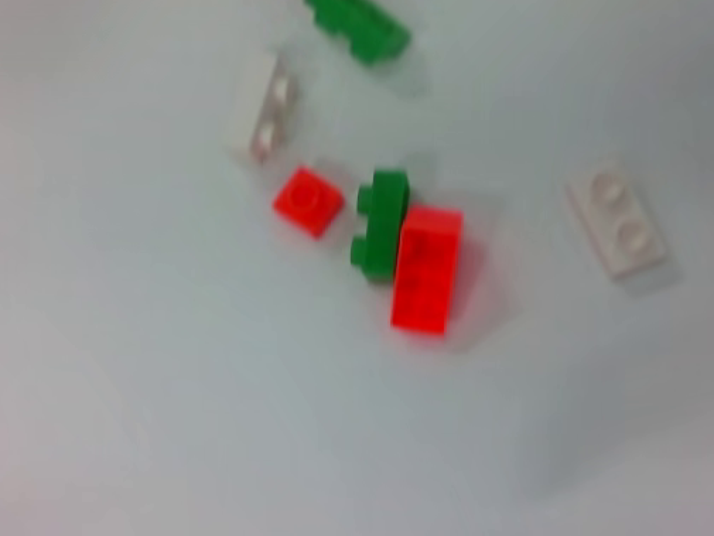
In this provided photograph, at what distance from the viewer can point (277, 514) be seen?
0.244 metres

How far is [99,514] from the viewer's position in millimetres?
250

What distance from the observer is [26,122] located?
0.280m

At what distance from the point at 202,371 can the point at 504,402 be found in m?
0.088

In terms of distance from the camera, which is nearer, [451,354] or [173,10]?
[451,354]

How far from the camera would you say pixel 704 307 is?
0.798ft

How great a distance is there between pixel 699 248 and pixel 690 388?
40 mm

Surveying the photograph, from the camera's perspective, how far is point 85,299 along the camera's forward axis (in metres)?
0.264

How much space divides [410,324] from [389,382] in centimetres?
1.9

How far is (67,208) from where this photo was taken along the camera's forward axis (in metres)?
0.271

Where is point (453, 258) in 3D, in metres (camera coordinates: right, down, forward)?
(0.027, -0.003, 0.239)

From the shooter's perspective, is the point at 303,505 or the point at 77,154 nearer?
the point at 303,505

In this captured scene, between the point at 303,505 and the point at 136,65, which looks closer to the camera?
the point at 303,505

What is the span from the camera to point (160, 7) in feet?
0.932

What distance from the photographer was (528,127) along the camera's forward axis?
0.260 m

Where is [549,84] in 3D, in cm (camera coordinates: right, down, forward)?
(5.9, -5.7, 26.3)

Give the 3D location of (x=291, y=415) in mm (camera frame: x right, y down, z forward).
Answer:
(-19, 43, 250)

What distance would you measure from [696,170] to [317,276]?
11.6 cm

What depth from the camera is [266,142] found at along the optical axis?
0.846ft

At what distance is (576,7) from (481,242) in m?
0.081

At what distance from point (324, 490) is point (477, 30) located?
148 mm
